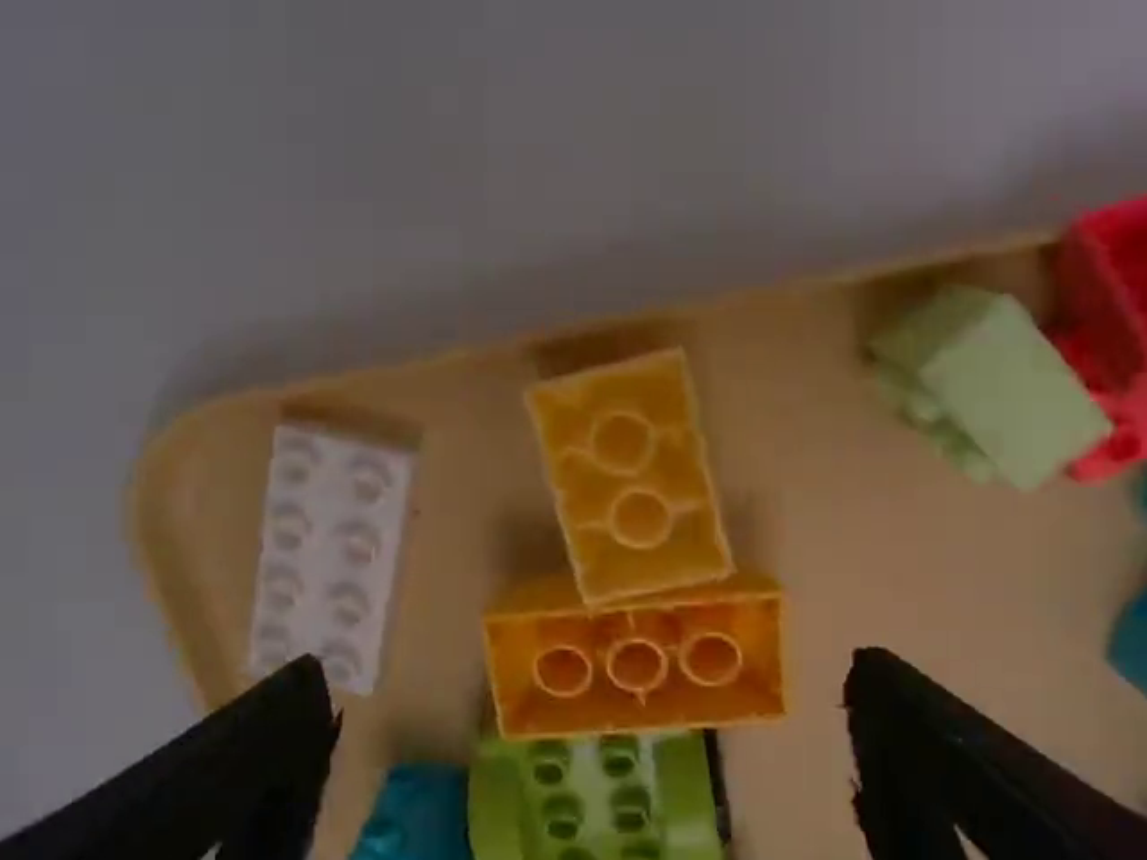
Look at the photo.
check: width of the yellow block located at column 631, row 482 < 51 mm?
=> yes
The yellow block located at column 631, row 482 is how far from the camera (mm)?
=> It's roughly 141 mm from the lens.
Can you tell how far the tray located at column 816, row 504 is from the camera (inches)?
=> Looks like 6.5 in.
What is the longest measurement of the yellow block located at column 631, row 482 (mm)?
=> Best guess, 47 mm.
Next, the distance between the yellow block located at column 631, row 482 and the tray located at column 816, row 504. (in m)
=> 0.052 m or so.
